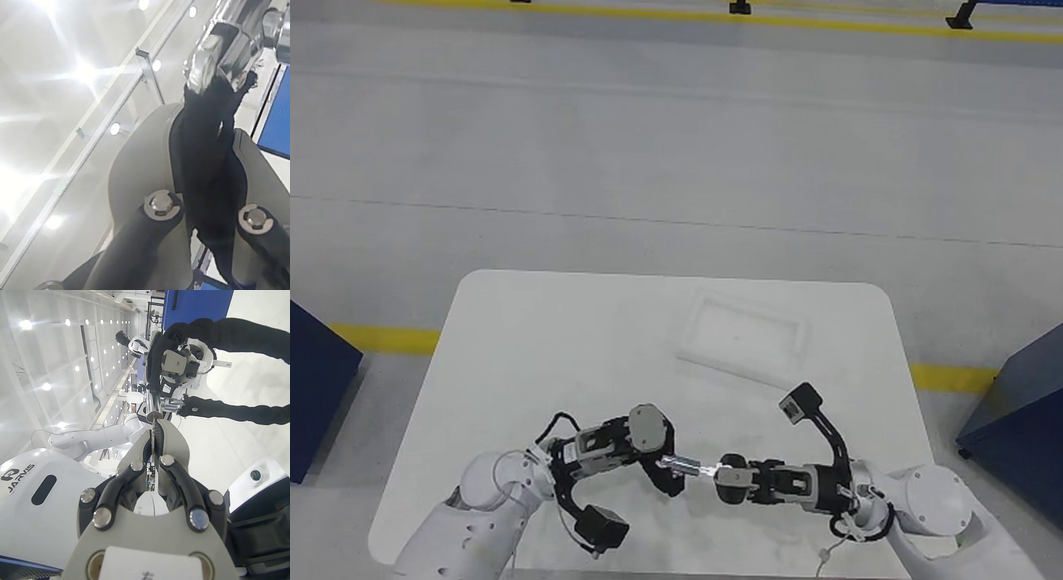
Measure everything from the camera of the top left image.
Q1. please estimate depth for the spot at pixel x=196, y=168
A1. 0.11m

Q2. what is distance of the spot at pixel x=210, y=287 to the camera
A2. 3.12m

Q3. I need the actual distance from the spot at pixel x=181, y=132 to the spot at pixel x=84, y=150, not the on-screen one.
A3. 4.64m

Q4. So how far is the spot at pixel x=80, y=40 from the spot at pixel x=196, y=168?
A4. 4.81m

Q5. What's the depth of the spot at pixel x=125, y=83 in this frame?
A5. 5.13m

Q6. The spot at pixel x=84, y=150 vs the spot at pixel x=181, y=132: is the first one nearer the camera? True or false?
A6. false

Q7. How far apart, point to point, are the spot at pixel x=125, y=83 and the spot at pixel x=46, y=157?
A7. 1.59m

